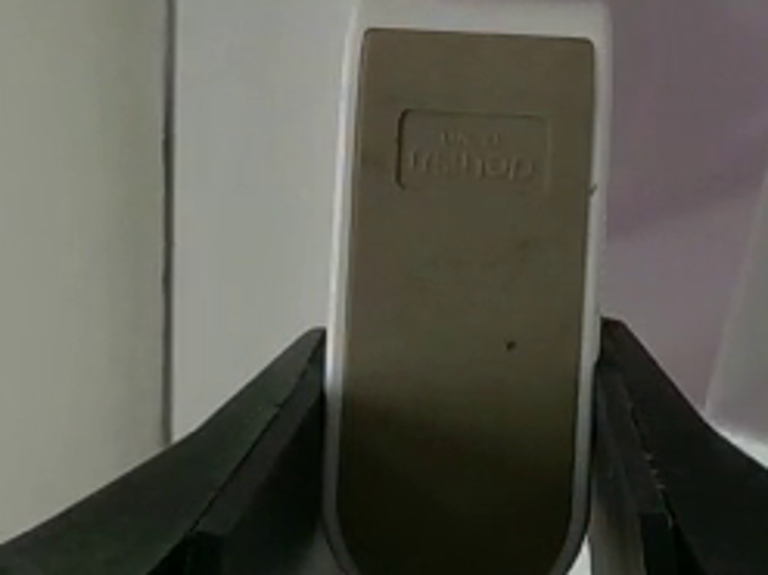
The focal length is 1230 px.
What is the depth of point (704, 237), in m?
0.218
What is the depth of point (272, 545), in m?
0.105
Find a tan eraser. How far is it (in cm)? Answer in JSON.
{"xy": [461, 312], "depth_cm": 12.2}
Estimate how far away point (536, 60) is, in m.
0.124
